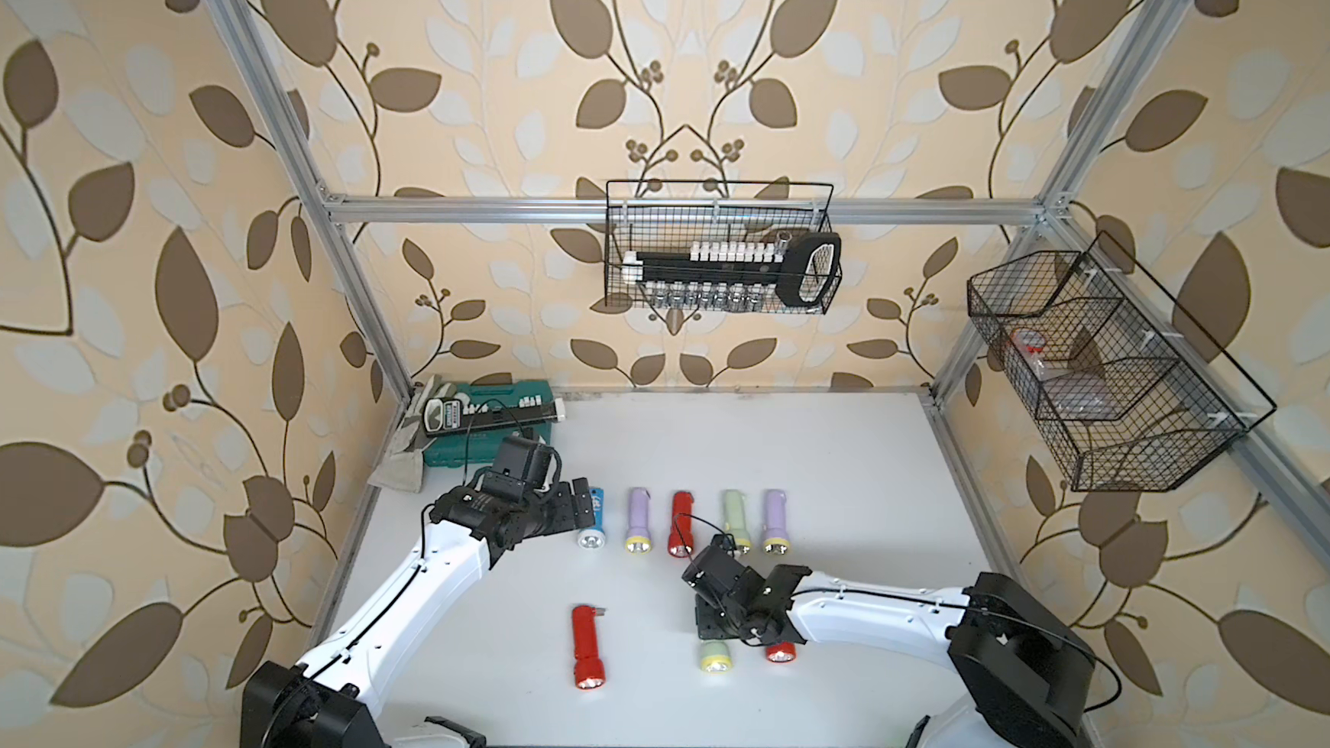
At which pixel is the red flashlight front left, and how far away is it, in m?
(590, 671), 0.824 m
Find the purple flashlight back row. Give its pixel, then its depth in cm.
(639, 541), 96.8 cm
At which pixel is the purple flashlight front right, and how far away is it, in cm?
(775, 541), 96.1 cm
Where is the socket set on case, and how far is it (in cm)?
(438, 416), 109.6 cm
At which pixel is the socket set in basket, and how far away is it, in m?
(803, 269), 0.848 m
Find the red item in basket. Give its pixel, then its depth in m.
(1031, 344), 0.816 m
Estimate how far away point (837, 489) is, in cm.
105.8
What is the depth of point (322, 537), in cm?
98.2
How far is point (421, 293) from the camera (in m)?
1.080
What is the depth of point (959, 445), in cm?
119.1
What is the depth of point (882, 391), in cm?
123.6
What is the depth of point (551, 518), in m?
0.728
